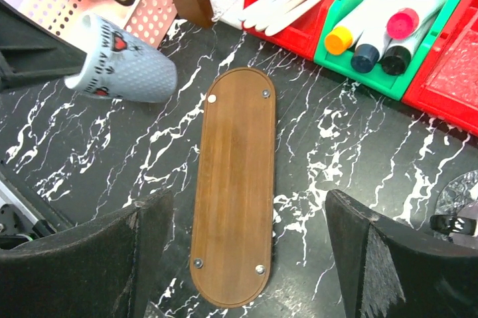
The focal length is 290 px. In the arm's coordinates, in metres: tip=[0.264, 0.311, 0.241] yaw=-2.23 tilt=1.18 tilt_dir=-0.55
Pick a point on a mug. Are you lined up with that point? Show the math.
Mug: pixel (128, 72)
Spot straight below the gripper: (300, 226)
Error right in the image ≈ -0.128 m
Error up in the image ≈ 0.127 m
Image right, in the arm's axes = (cos(yaw), sin(yaw)) = (cos(-2.23), sin(-2.23)) = (-0.612, -0.790)
Image up, in the arm's axes = (-sin(yaw), cos(yaw)) = (0.790, -0.612)
Move = error right × image right + error up × image up = -0.128 × (-0.612, -0.790) + 0.127 × (0.790, -0.612) = (0.179, 0.023) m
Goal = tip + move = (0.264, 0.311) + (0.179, 0.023) = (0.443, 0.334) m
Distance to move = √(0.179² + 0.023²) = 0.180 m
Lined up (within 0.02 m)? 0.180 ≥ 0.02, so no
